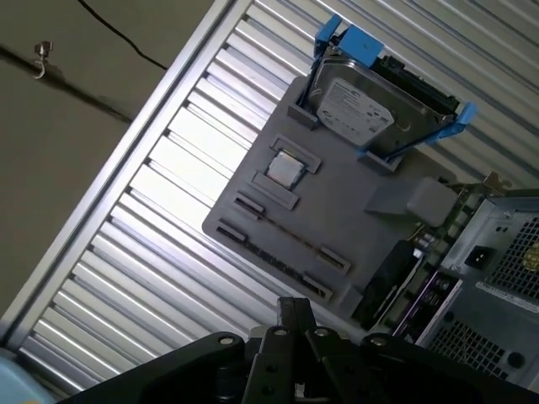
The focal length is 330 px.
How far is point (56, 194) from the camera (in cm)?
114.6
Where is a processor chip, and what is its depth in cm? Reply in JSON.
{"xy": [285, 170], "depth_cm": 36.4}
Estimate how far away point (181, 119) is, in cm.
37.6
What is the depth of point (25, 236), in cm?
115.0
